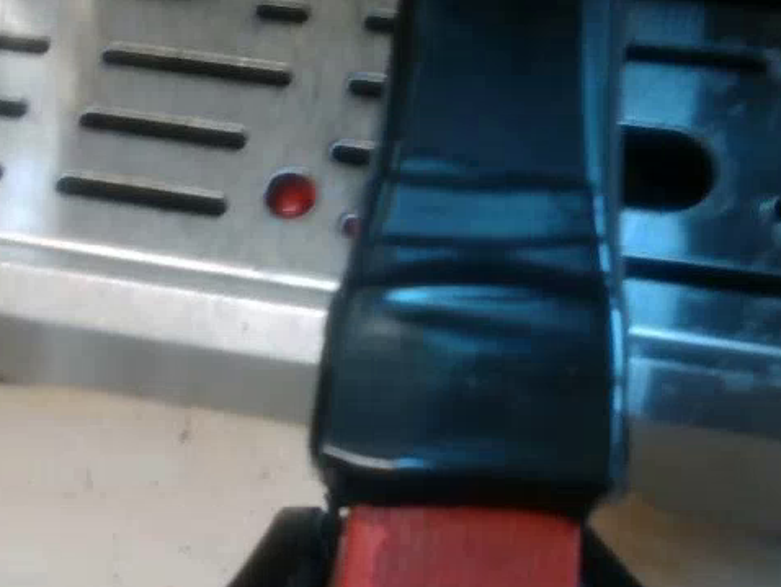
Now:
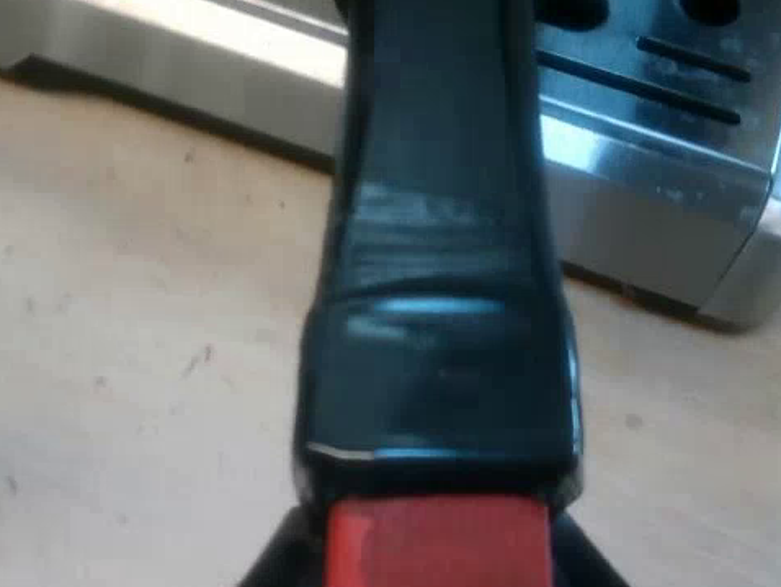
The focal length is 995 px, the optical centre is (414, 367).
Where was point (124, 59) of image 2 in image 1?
[63, 370]
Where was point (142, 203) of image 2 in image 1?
[137, 508]
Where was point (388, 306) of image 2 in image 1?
moved
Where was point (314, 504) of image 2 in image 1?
on the gripper
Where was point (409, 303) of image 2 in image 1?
moved
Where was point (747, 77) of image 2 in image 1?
out of view
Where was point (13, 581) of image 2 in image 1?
out of view
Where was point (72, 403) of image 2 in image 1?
out of view
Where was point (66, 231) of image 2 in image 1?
[48, 568]
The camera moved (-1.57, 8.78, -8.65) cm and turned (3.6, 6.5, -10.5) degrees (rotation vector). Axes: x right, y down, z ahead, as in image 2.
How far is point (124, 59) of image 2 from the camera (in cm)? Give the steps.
Same point in image 1: (63, 370)
Lens distortion: small
With the camera's turn undone = (63, 370) rotated by (-3.6, -6.5, 10.5) degrees = (-69, 356)
Shift in y = 356 − 59 = 297 px
Pixels from centre = 356 − 367 = -11 px
Depth = (focal length × move down − pixels from centre × move ahead) / shift = (995 × 8.78 − (-11) × (-8.65)) / 297 = (8736.1 − 95.15) / 297 = 8640.95 / 297 = 29.1 cm
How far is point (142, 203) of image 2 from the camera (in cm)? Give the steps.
Same point in image 1: (137, 508)
Lens distortion: small
With the camera's turn undone = (137, 508) rotated by (-3.6, -6.5, 10.5) degrees = (-20, 513)
Shift in y = 513 − 203 = 310 px
Pixels from centre = 513 − 367 = 146 px
Depth = (focal length × move down − pixels from centre × move ahead) / shift = (995 × 8.78 − 146 × (-8.65)) / 310 = (8736.1 − (-1262.9)) / 310 = 9999 / 310 = 32.3 cm
